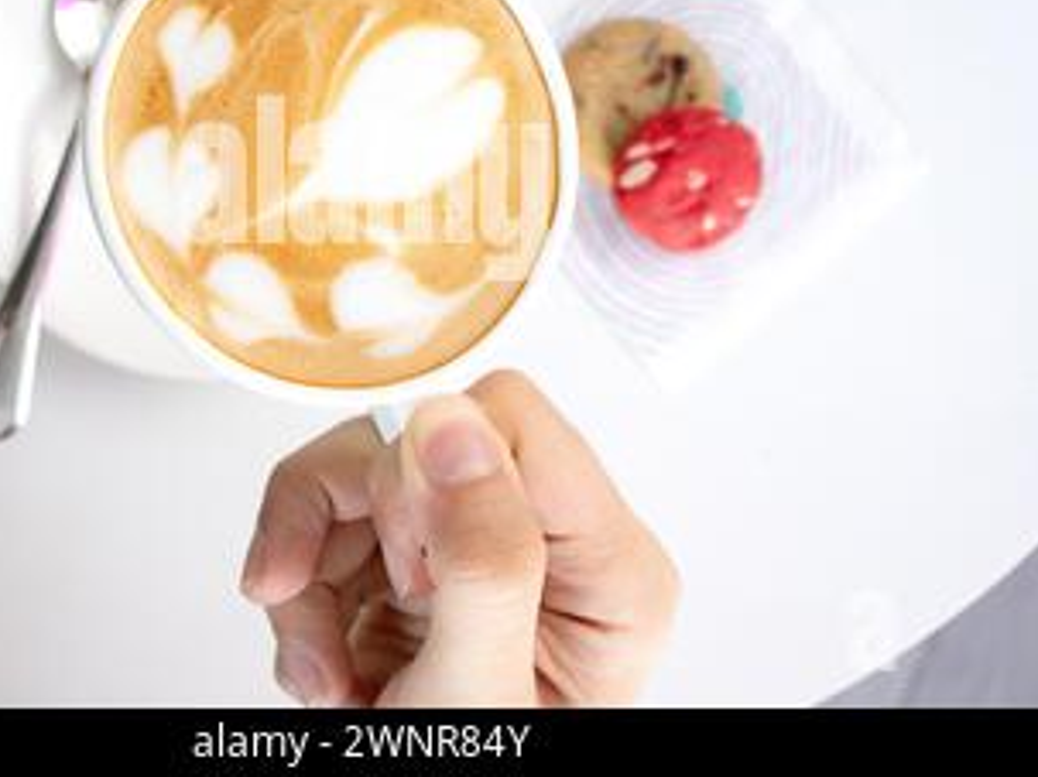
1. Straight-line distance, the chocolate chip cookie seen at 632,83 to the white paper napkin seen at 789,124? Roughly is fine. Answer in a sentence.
I'd say 43 millimeters.
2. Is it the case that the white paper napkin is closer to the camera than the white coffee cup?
No
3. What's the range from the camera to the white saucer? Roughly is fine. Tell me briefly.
487 millimeters.
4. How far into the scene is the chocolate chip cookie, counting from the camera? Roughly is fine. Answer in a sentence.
I'd estimate 522 millimeters.
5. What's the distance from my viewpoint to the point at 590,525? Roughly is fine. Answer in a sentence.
The camera is 480 millimeters from the point at 590,525.
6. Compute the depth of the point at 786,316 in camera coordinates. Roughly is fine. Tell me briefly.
Looks like 525 millimeters.
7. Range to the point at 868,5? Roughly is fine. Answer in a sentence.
I'd estimate 528 millimeters.
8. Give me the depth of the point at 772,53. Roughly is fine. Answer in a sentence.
Its depth is about 526 millimeters.
